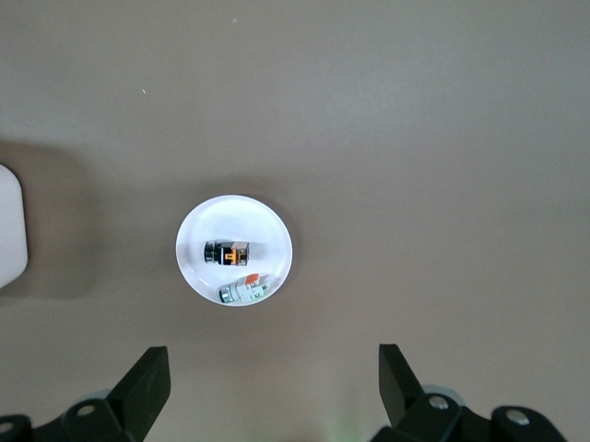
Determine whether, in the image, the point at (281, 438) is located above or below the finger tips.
below
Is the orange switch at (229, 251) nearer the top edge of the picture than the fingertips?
yes
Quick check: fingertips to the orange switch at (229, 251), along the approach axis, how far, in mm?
around 382 millimetres
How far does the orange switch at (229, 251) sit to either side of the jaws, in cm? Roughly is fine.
left 9 centimetres
